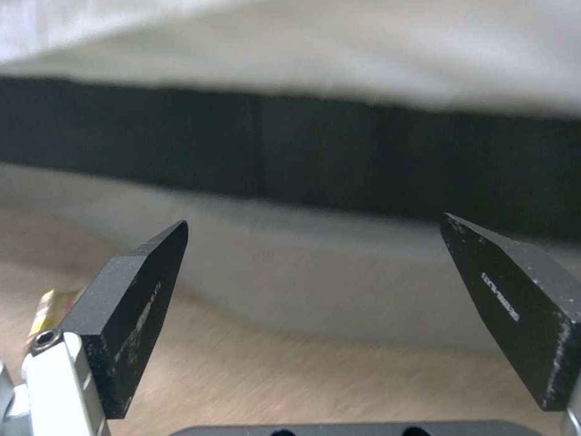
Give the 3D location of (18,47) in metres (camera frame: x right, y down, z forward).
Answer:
(-0.287, -0.135, 0.317)

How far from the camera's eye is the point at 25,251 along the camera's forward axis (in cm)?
65.7

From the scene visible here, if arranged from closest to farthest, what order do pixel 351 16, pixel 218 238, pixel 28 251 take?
pixel 351 16 < pixel 218 238 < pixel 28 251

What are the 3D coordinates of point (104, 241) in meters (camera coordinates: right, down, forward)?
(-0.409, 0.039, 0.659)

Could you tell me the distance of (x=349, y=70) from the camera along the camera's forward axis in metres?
0.305

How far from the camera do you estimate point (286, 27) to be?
27.8 centimetres

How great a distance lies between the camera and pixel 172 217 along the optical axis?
487mm

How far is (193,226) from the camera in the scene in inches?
18.87

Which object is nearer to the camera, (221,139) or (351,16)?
(351,16)

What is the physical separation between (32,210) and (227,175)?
64.4 centimetres

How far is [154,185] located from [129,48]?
0.599ft

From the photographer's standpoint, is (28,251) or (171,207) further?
(28,251)

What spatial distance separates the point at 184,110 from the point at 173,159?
0.069m

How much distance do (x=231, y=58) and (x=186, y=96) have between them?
92 mm

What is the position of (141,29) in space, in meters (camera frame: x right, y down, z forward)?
(-0.150, -0.142, 0.302)

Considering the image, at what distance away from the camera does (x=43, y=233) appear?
690 mm

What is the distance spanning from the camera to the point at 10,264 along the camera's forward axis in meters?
0.633

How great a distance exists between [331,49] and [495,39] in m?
0.139

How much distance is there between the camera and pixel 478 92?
0.969ft

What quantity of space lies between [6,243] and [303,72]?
0.760 meters

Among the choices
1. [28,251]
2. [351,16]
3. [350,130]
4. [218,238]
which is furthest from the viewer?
[28,251]

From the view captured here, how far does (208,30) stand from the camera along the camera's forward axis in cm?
29.3

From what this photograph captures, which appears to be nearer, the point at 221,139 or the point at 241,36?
the point at 241,36
